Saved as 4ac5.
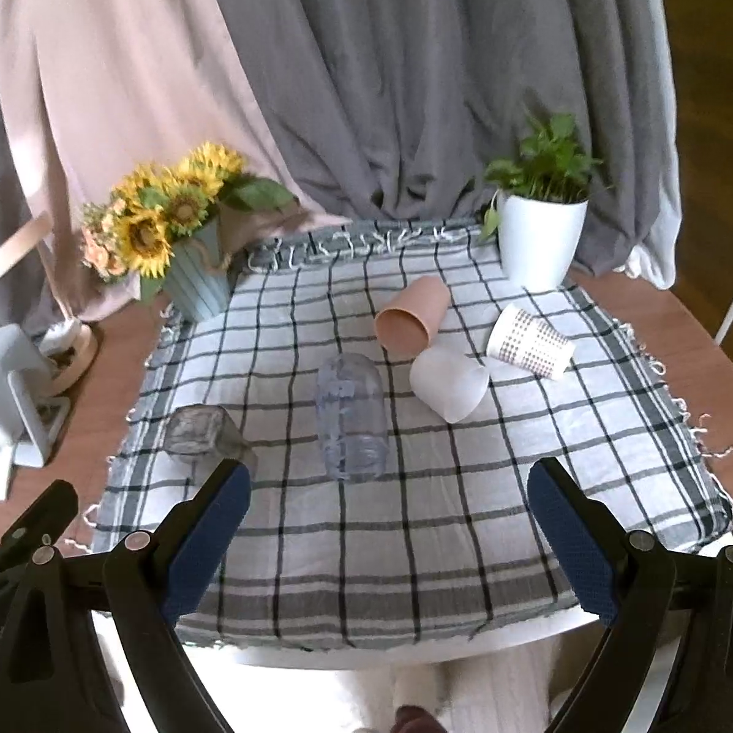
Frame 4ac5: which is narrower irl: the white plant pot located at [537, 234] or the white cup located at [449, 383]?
The white cup
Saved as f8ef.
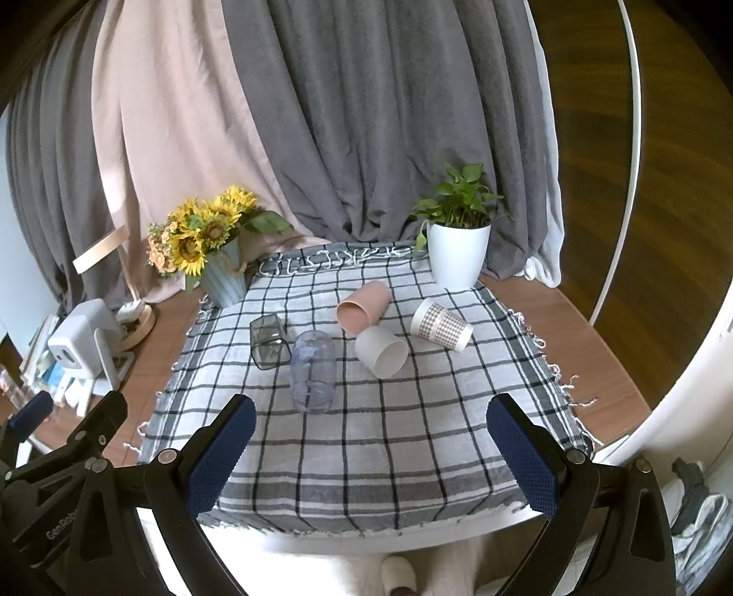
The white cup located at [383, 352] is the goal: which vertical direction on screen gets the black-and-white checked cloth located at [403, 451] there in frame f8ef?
Up
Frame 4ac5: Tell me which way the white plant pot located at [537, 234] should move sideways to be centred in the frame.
Left
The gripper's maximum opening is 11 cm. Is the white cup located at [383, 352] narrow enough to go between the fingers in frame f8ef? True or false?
True
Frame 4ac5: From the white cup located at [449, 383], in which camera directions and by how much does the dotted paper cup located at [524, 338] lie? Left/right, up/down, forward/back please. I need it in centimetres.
9.2 cm to the right, 4.5 cm up and 4.0 cm forward
